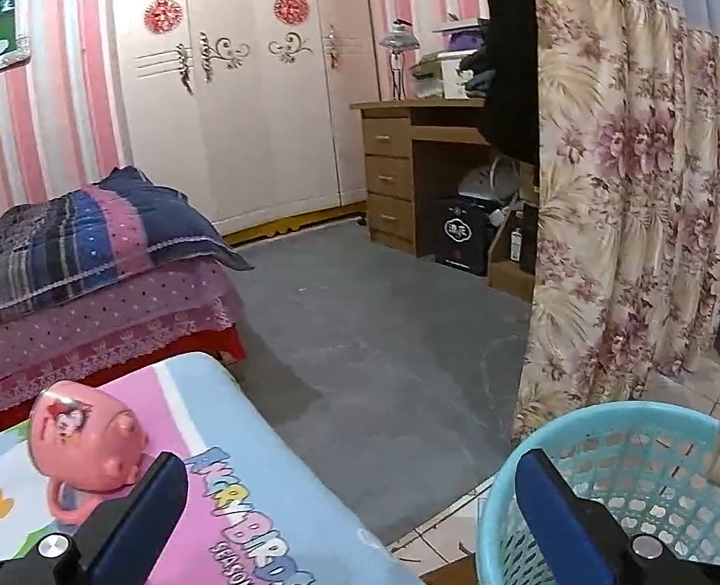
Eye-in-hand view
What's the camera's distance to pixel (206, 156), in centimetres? 224.1 centimetres
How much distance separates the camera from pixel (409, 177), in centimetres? 195.4 centimetres
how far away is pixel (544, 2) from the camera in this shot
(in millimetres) 513 millimetres
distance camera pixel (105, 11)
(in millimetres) 2059 millimetres
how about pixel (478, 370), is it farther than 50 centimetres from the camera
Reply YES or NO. YES
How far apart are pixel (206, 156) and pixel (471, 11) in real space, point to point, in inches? 64.3 inches
